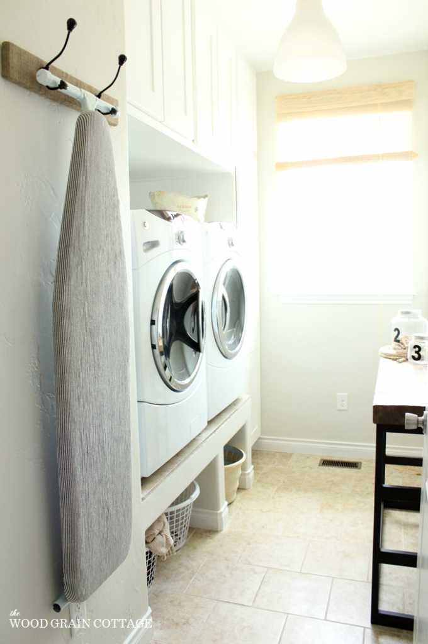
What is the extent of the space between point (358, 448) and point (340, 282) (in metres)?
1.09

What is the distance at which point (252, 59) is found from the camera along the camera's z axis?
312 centimetres

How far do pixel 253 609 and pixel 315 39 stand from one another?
217 cm

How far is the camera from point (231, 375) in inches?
102

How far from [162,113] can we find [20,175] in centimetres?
96

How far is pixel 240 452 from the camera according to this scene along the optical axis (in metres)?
2.87

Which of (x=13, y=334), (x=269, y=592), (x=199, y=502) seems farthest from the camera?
(x=199, y=502)

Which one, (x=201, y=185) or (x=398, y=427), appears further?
(x=201, y=185)

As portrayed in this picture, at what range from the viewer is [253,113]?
324 cm

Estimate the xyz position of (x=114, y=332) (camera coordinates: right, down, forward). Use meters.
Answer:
(-0.26, 0.03, 1.31)

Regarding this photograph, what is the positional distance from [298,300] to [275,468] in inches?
43.3

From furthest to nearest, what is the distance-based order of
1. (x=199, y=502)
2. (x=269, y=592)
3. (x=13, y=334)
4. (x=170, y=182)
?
1. (x=170, y=182)
2. (x=199, y=502)
3. (x=269, y=592)
4. (x=13, y=334)

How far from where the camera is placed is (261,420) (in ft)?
11.6

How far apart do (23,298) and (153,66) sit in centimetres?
115

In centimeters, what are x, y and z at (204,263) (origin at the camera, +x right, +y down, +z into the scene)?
(-4, -26, 231)

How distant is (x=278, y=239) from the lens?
11.1 feet

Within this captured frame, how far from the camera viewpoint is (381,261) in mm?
3207

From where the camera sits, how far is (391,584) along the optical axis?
6.58 feet

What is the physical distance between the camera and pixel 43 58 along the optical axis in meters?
1.15

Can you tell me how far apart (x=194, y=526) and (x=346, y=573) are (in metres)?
0.76

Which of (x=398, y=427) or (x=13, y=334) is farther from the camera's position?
(x=398, y=427)

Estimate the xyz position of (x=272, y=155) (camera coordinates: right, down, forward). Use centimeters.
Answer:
(39, -110, 335)

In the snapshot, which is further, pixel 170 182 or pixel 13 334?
pixel 170 182
